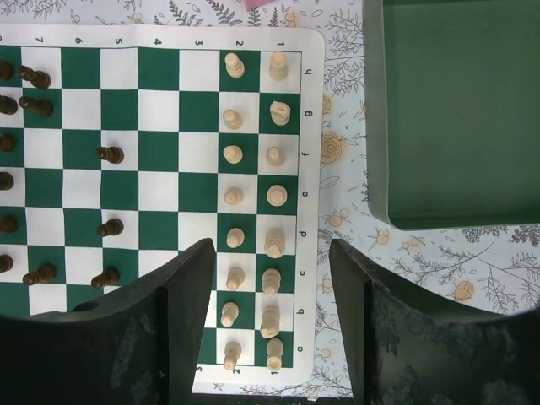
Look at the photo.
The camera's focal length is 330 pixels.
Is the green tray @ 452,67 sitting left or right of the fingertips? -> Looks like right.
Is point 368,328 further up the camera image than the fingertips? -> No.
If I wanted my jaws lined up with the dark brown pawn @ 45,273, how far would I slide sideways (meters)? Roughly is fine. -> 0.21 m left to line up with the dark brown pawn @ 45,273.
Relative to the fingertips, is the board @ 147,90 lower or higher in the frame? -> In the frame, the board @ 147,90 appears higher than the fingertips.
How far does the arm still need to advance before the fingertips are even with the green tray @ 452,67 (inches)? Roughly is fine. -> That'd be 8 in.
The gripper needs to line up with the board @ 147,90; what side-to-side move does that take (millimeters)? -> Estimate: 114 mm left.
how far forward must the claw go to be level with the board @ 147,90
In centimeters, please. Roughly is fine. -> 20 cm along the approach axis.
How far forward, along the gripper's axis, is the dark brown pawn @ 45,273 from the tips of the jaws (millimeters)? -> 69 mm forward.
